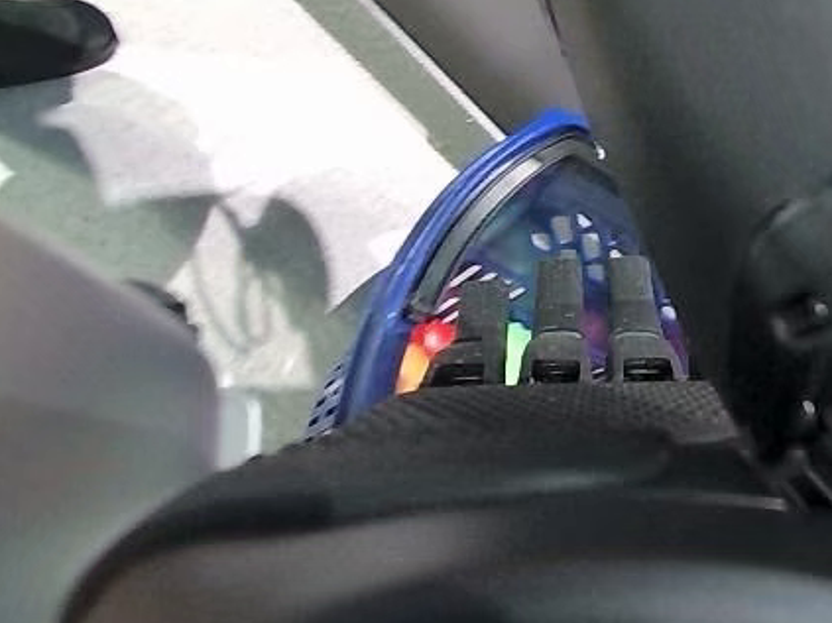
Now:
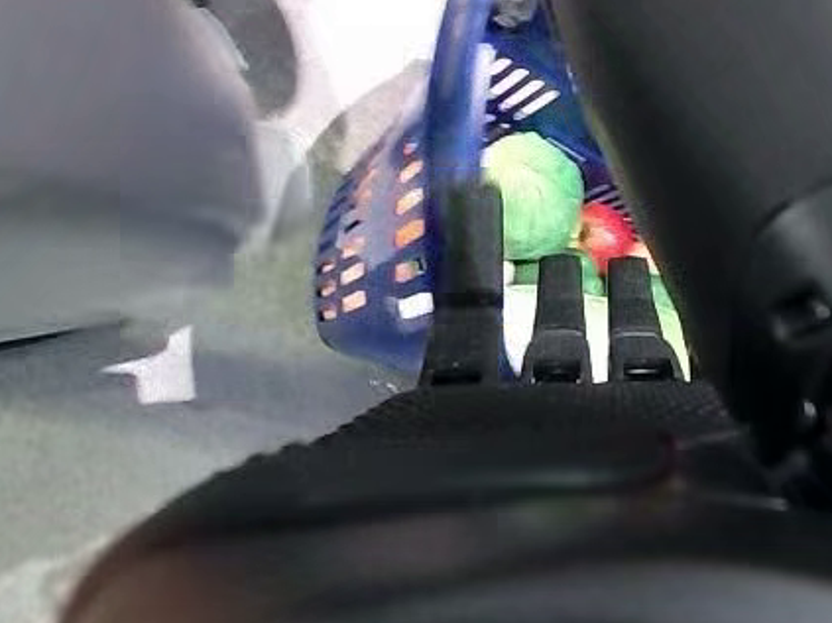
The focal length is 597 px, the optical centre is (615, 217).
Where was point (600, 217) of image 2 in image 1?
hidden
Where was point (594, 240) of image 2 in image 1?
hidden
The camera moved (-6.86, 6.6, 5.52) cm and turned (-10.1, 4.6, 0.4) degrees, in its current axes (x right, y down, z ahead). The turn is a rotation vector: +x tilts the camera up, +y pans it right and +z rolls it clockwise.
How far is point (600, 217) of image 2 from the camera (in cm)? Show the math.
In image 1: hidden, so can't triangulate
Estimated depth ≈ 52.4 cm
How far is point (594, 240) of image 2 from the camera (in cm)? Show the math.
In image 1: hidden, so can't triangulate
Estimated depth ≈ 51.8 cm
